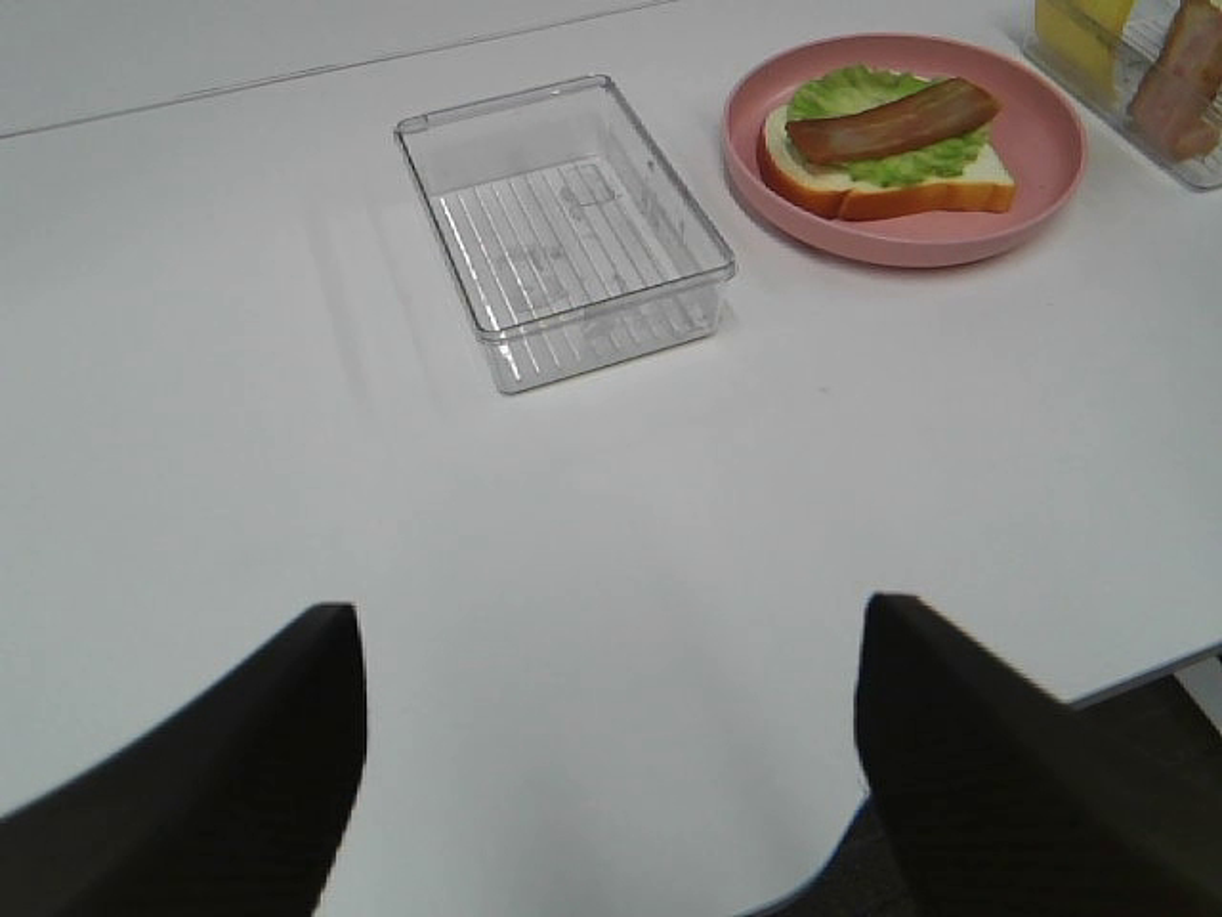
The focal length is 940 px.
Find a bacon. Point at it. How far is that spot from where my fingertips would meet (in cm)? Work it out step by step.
Where the fingertips would meet: at (607, 664), depth ~ 12.1 cm
Bacon: at (948, 109), depth ~ 56.0 cm
Forward = object depth - fingertip depth = 56.0 - 12.1 = 43.9 cm
Right of the fingertips ~ 20.1 cm
Down from the fingertips ~ -21.3 cm
Distance = sqrt(forward**2 + right**2 + down**2) = sqrt(43.9**2 + 20.1**2 + (-21.3)**2) = 52.8 cm
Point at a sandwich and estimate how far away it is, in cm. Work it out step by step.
Pixel: (867, 144)
Opposite edges: (758, 142), (988, 142)
Apparent size = 988 - 758 = 230 px
Real size ~ 13.1 cm
Depth = focal length * real size / apparent size = 940 * 13.1 / 230 = 53.5 cm
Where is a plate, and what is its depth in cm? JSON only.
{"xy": [1037, 134], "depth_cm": 57.4}
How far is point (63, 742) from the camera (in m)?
0.366
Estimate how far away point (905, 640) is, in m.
0.104
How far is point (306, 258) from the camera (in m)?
0.545
